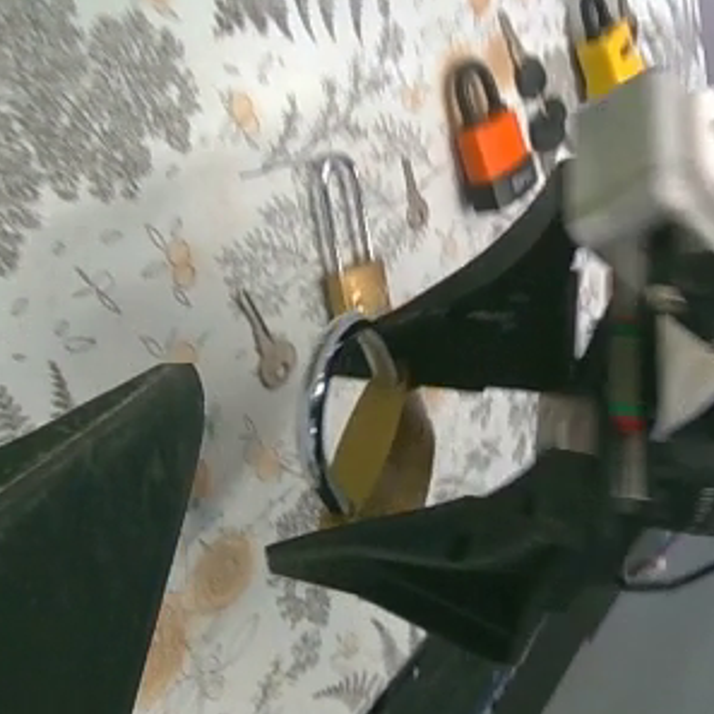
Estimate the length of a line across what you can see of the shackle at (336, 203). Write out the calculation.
Actual size ≈ 4.7 cm
Opposite edges: (327, 158), (350, 266)
Size in the image = √((350 − 327)² + (266 − 158)²) = 110 px
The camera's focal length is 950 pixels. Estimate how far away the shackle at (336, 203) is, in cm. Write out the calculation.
Depth = focal length × actual size ÷ size in the image = 950 × 4.7 ÷ 110 = 40.6 cm
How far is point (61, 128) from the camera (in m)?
0.28
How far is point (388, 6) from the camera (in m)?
0.42
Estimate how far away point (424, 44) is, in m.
0.44
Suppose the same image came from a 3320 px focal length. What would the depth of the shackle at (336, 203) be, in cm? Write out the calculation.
Depth = focal length × actual size ÷ size in the image = 3320 × 4.7 ÷ 110 = 141.9 cm
